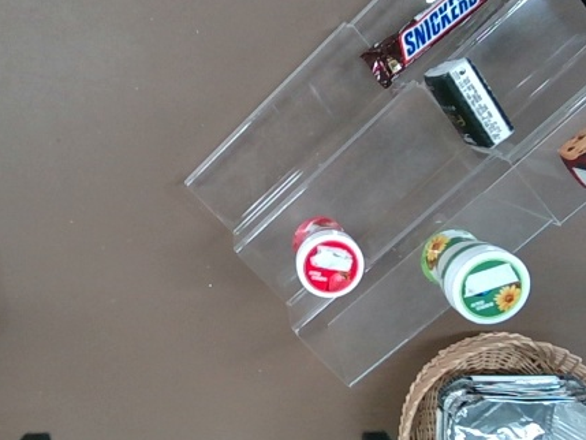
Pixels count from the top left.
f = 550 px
Euclidean the spot at <79, 59>–the spot at <29, 425> (mm) = 445
the spot at <217, 279> distance from viewpoint (mm) = 599
measured depth of the spot at <445, 89> (mm) = 442
closest to lens, the spot at <29, 425> or the spot at <476, 145> = spot at <476, 145>
the spot at <432, 96> distance to camera (mm) = 541
